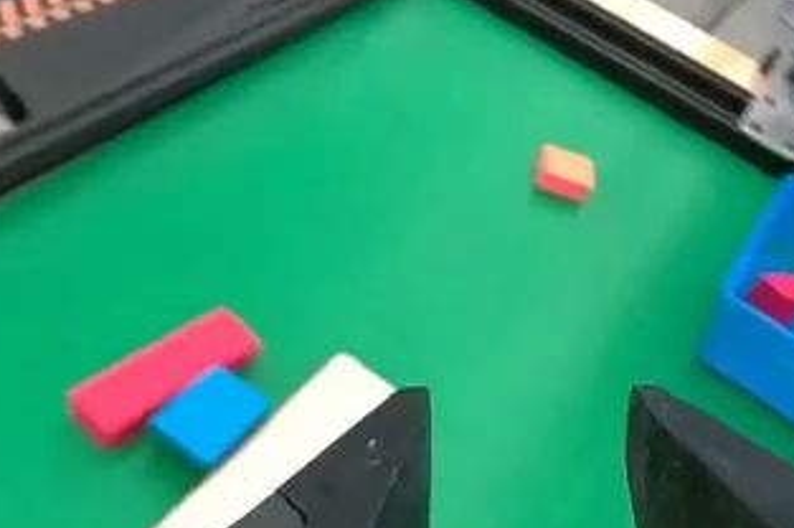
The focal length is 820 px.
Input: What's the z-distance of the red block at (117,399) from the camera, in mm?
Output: 316 millimetres
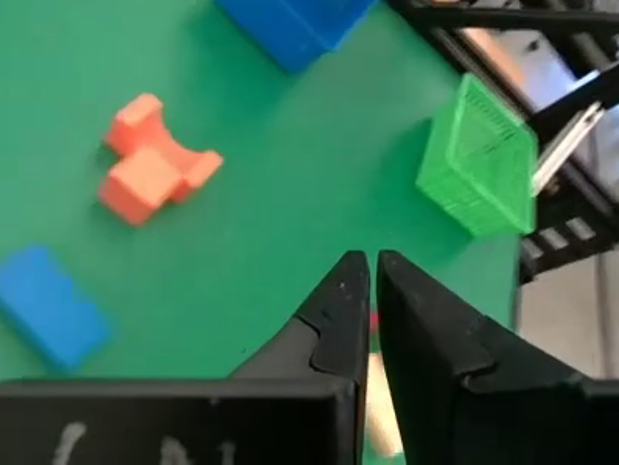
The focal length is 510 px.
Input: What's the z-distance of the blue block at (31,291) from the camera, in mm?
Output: 227 millimetres
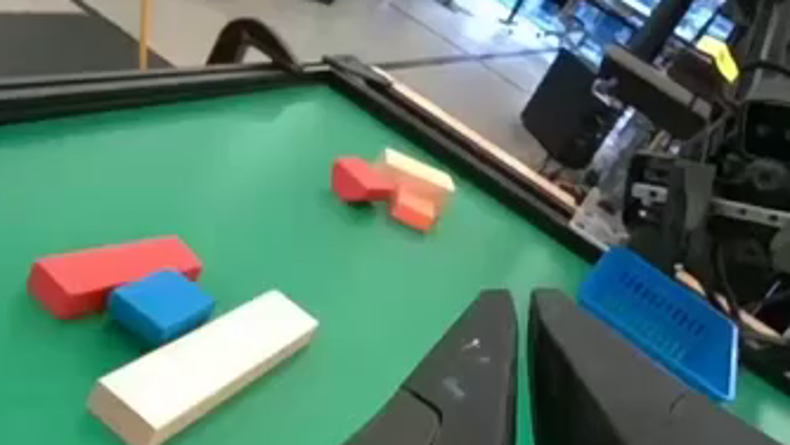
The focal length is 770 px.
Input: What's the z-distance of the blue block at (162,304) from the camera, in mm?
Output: 318 millimetres
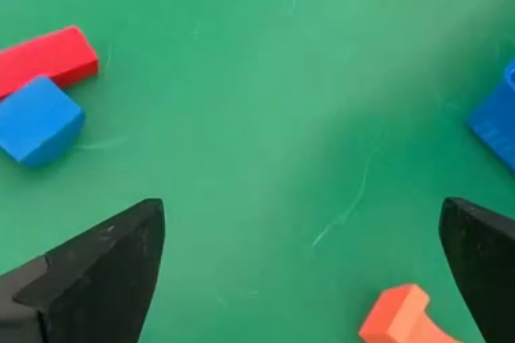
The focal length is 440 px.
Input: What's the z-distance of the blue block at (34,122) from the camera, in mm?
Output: 199 millimetres
